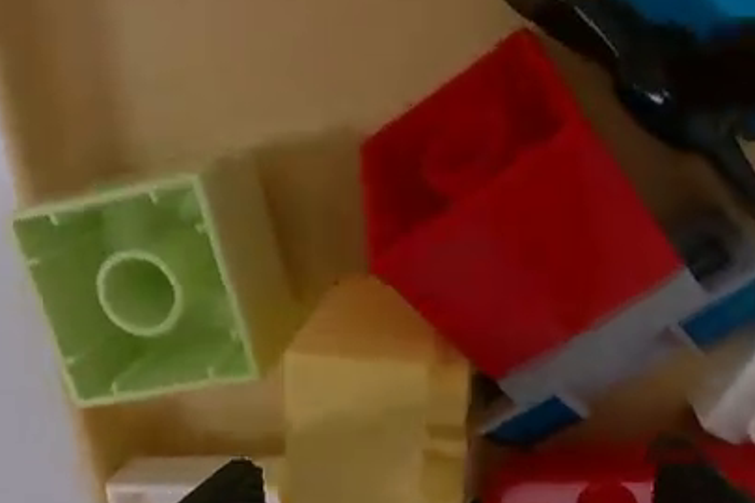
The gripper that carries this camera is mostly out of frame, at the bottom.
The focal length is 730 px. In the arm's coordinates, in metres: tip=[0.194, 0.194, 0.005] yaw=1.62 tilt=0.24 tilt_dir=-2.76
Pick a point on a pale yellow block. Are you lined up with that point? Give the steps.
Pale yellow block: pixel (358, 466)
Going straight down, the gripper lands at: (467, 454)
Gap right in the image ≈ -0.015 m
Gap up in the image ≈ -0.002 m
Image right, in the arm's axes = (cos(yaw), sin(yaw)) = (cos(1.62), sin(1.62)) = (-0.049, 0.999)
Image up, in the arm's axes = (-sin(yaw), cos(yaw)) = (-0.999, -0.049)
Move = gap right · image right + gap up · image up = -0.015 · (-0.049, 0.999) + (-0.002) · (-0.999, -0.049) = (0.003, -0.015) m
New position = tip + move = (0.194, 0.194) + (0.003, -0.015) = (0.197, 0.179) m
Length of the move = √(0.003² + (-0.015)²) = 0.015 m
Lined up (within 0.02 m)? 0.015 < 0.02, so yes
